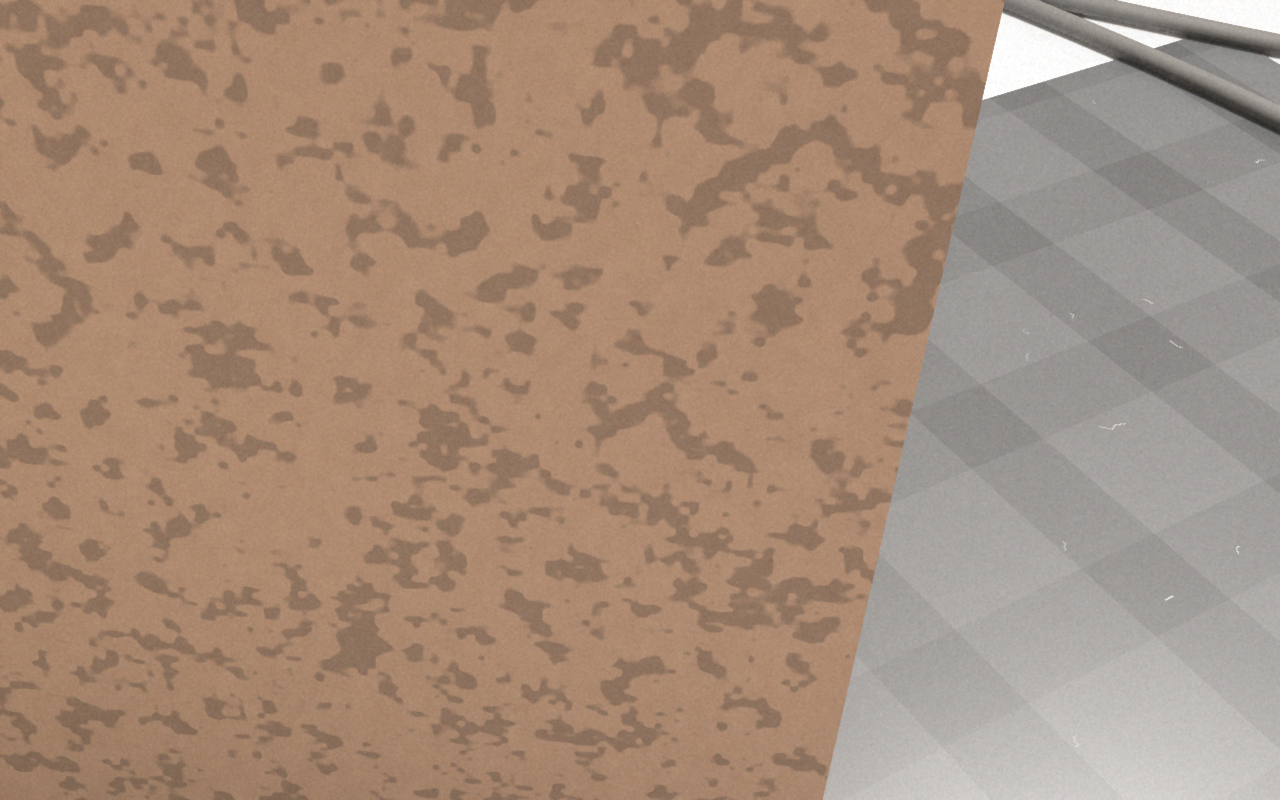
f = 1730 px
[INFO] closer to camera (the surface at 948,308 vs the surface at 588,105): surface at 588,105
[INFO] the surface at 379,706 → the surface at 235,778 length (m): 0.023
[INFO] depth at the surface at 379,706 (m): 0.185
[INFO] more distant: the surface at 737,474 or the surface at 235,778: surface at 235,778
[INFO] the surface at 948,308 ↔ the surface at 832,791 distance (m): 0.152
[INFO] distance the surface at 588,105 to the surface at 845,726 (m): 0.209
[INFO] the surface at 832,791 camera distance (m): 0.311
